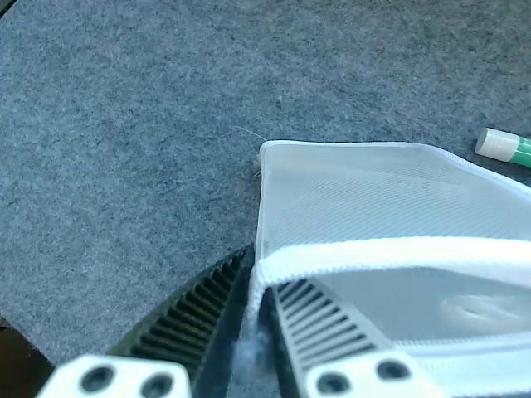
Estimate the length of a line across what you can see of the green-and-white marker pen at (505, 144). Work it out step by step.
Real span ≈ 2.0 cm
Edge pixels: (502, 160), (509, 132)
Span in pixels = √((509 − 502)² + (160 − 132)²) = 29 px
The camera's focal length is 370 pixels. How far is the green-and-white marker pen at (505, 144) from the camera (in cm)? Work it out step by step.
Depth = focal length × real span / span in pixels = 370 × 2.0 / 29 = 25.5 cm
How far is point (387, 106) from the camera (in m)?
0.31
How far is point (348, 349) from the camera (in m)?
0.08
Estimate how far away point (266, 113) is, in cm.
31.9
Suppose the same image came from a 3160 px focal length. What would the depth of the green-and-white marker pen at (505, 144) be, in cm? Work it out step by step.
Depth = focal length × real span / span in pixels = 3160 × 2.0 / 29 = 217.9 cm
